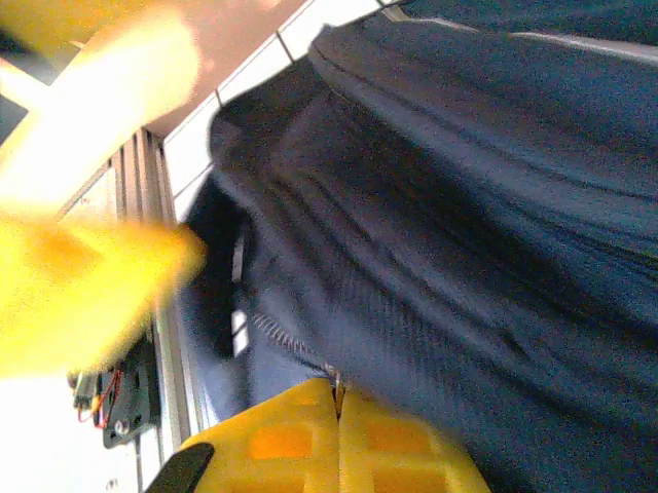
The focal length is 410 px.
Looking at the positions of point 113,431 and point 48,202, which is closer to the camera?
point 113,431

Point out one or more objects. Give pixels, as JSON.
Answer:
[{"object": "bag", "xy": [463, 204]}]

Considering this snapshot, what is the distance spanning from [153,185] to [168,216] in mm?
78

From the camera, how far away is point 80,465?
391 millimetres

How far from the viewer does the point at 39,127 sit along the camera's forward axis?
53.4cm

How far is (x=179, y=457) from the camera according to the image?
61 mm

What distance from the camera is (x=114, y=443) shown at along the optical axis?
1.191ft

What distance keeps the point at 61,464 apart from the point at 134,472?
12.7 cm

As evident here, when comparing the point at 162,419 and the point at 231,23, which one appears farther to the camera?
the point at 231,23

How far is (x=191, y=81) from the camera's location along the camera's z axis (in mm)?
554

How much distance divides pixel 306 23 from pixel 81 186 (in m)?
0.43

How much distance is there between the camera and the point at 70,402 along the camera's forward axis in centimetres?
43.5

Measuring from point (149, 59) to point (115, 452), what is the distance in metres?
0.46

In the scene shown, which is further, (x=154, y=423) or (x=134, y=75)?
(x=134, y=75)

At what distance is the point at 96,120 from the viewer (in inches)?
21.82

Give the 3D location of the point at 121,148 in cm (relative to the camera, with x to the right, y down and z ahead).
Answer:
(-30.3, -15.0, 59.1)

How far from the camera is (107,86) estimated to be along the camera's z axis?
52.4 cm

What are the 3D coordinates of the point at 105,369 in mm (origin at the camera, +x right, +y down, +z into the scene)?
(-223, 118, 402)
